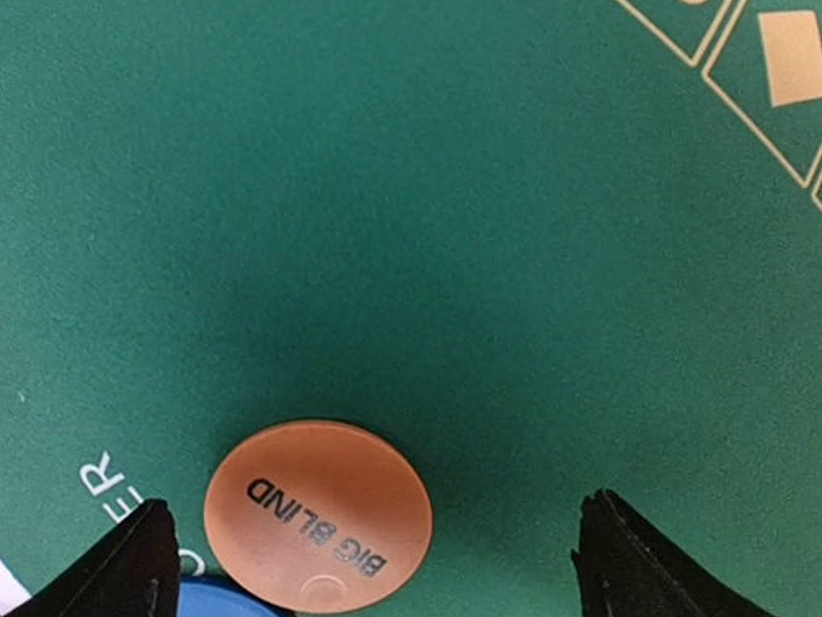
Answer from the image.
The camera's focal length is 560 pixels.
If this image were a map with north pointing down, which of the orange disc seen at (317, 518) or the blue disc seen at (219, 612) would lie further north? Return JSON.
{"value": "the blue disc"}
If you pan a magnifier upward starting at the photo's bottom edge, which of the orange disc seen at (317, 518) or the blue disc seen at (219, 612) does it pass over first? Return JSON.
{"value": "the blue disc"}
